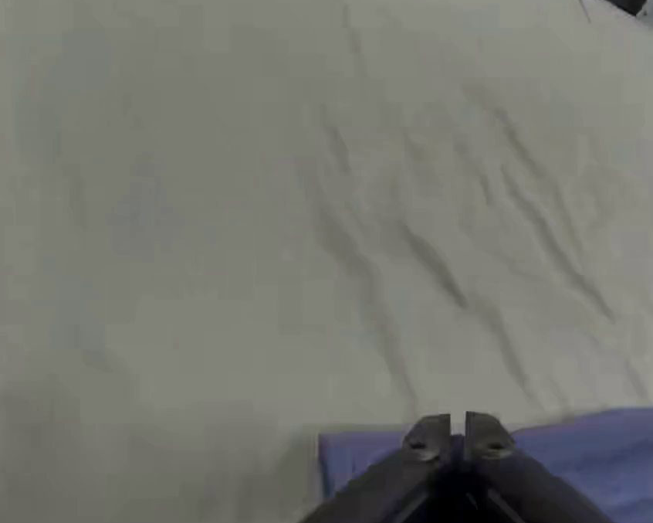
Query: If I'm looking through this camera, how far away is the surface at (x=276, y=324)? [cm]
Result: Roughly 25 centimetres.
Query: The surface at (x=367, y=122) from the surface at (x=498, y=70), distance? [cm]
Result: Roughly 21 centimetres.
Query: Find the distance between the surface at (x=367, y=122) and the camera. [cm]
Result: Roughly 34 centimetres.
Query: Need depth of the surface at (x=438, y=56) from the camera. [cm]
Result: Roughly 41 centimetres.
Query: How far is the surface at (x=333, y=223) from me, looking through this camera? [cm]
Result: Roughly 28 centimetres.
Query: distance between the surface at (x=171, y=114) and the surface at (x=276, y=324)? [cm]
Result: Roughly 17 centimetres.
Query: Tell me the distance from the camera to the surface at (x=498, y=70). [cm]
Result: Roughly 44 centimetres.
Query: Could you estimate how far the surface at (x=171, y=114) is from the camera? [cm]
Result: Roughly 30 centimetres.
